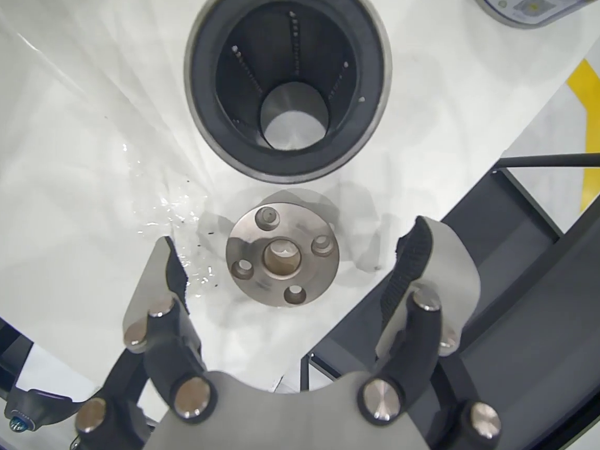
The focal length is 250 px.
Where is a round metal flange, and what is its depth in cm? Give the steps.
Pixel: (283, 257)
Opposite edges: (226, 256), (338, 252)
Size in pixels = √((338 − 226)² + (256 − 252)²) = 112 px
True size ≈ 5.5 cm
Distance = focal length × true size / size in pixels = 250 × 5.5 / 112 = 12.3 cm
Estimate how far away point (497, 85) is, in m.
0.114
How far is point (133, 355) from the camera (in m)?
0.079
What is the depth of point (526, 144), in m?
0.680
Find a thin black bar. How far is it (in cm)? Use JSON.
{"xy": [517, 163], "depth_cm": 55.7}
